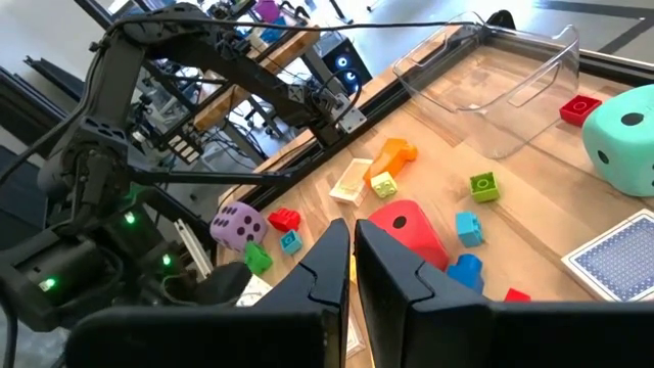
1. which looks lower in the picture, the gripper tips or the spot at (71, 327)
the spot at (71, 327)
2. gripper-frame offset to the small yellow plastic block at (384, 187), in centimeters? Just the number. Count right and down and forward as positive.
(+8.5, +14.3, +41.1)
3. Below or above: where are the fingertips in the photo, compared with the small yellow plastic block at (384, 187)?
below
